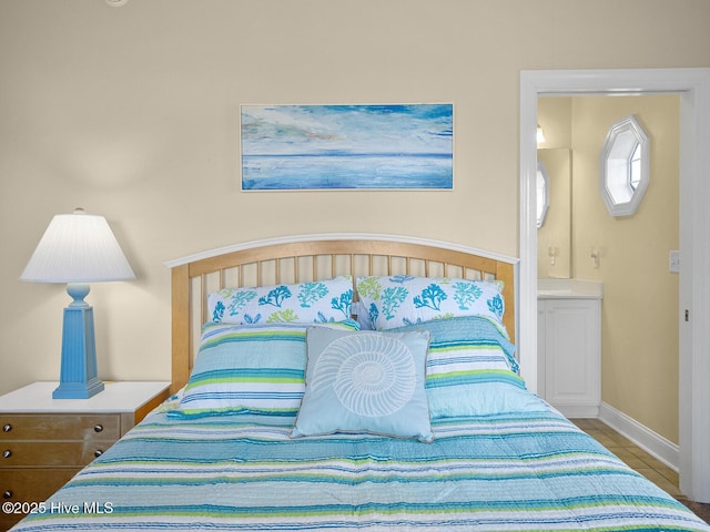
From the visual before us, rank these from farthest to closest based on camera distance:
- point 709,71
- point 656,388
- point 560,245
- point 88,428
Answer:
point 560,245 → point 656,388 → point 709,71 → point 88,428

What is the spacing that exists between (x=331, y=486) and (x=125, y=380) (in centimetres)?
171

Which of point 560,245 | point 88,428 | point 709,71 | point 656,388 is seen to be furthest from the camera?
point 560,245

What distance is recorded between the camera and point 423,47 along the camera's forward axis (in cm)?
257

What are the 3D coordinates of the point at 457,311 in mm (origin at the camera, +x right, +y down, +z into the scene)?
(417, 187, 2191)

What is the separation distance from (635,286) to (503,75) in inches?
67.6

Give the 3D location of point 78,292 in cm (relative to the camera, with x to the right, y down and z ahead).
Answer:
(-122, 12, 238)

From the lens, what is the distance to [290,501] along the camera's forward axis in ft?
3.91

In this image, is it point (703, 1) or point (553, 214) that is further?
point (553, 214)

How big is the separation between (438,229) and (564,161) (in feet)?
7.08

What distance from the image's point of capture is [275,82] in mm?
2578

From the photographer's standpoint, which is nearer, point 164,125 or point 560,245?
point 164,125

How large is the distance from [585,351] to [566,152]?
1.55 metres

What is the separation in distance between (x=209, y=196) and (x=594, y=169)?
279 centimetres

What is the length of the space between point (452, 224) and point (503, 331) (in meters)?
0.64

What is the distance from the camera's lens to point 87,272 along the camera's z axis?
227cm

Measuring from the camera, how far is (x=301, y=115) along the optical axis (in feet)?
8.43

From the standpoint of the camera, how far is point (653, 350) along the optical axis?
324cm

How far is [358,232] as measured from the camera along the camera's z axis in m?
2.58

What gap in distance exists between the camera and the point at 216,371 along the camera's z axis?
191 centimetres

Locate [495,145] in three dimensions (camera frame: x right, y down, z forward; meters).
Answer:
(0.67, -0.58, 2.58)

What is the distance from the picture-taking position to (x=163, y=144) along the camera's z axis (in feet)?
8.50

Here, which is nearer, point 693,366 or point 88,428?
point 88,428
